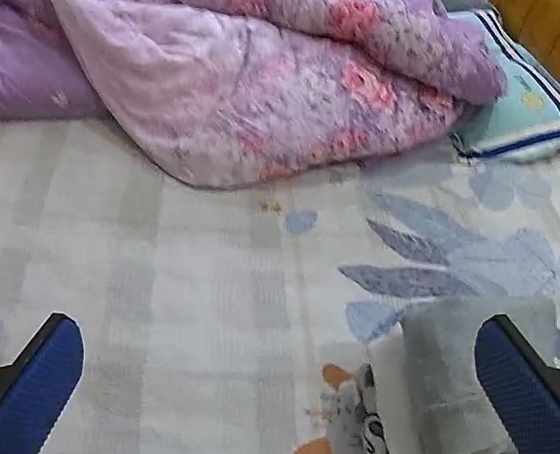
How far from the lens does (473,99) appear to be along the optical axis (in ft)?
3.53

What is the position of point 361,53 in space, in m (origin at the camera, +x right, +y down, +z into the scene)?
(0.186, -0.388, 1.045)

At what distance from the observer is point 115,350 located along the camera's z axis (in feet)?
2.37

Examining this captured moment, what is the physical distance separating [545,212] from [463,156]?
250 millimetres

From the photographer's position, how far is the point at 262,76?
3.258 feet

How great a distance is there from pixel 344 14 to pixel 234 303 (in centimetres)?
66.6

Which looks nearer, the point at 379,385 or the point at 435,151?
the point at 379,385

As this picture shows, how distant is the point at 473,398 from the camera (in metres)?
0.52

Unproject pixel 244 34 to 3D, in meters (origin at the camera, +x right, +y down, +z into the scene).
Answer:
(-0.080, -0.435, 1.050)

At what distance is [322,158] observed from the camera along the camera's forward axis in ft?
3.27

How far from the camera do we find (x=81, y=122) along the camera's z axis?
1.02 m

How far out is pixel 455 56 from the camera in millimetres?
996

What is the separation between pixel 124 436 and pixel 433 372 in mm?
434

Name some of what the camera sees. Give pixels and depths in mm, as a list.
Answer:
- bed [148, 270]: 822 mm
- crumpled purple floral quilt [196, 55]: 986 mm
- striped pillow [523, 111]: 1169 mm

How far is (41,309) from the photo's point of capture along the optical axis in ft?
2.41

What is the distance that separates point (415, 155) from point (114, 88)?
2.311 ft
